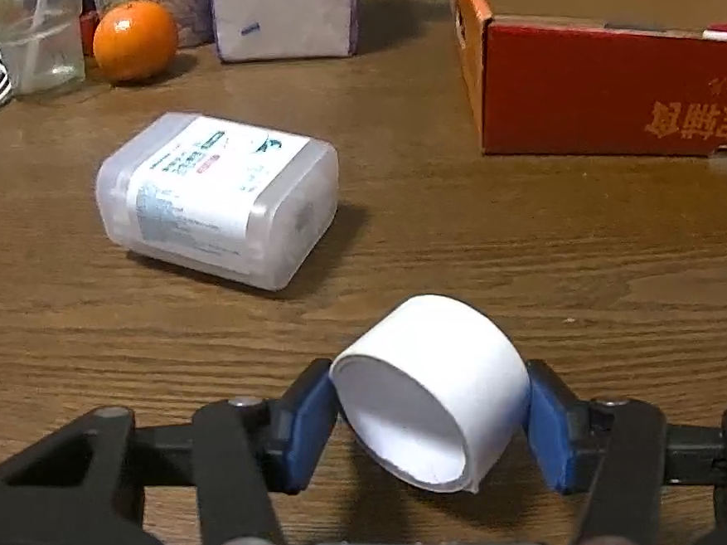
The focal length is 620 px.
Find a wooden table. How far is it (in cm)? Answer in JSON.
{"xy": [518, 250], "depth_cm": 25.4}
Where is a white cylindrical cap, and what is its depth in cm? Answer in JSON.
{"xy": [435, 391], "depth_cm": 12.3}
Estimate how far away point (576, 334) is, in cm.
21.5
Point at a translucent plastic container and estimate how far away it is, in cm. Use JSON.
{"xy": [220, 200], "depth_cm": 21.1}
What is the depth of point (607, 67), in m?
0.286
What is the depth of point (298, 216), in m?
0.230
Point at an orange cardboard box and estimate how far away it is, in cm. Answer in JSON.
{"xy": [709, 100], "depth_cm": 29.7}
